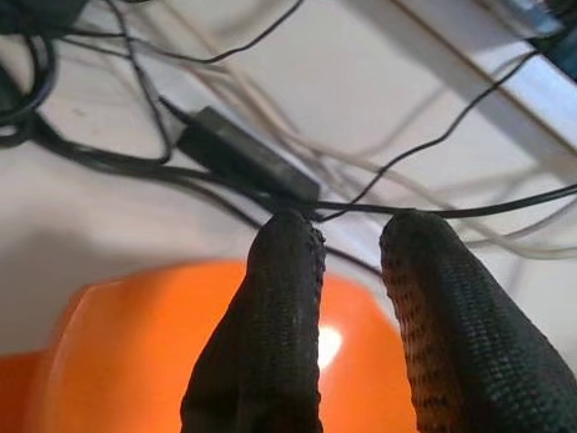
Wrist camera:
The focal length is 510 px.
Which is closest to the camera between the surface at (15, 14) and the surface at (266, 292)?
surface at (266, 292)

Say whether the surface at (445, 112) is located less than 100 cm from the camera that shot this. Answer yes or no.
Yes

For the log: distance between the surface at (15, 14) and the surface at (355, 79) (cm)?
27.1

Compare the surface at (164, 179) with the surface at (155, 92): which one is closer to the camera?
surface at (164, 179)

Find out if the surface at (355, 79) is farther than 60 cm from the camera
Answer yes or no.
No

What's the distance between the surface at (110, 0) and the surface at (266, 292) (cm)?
45.7

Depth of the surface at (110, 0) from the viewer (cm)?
45.1

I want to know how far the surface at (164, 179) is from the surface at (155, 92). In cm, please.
10.0

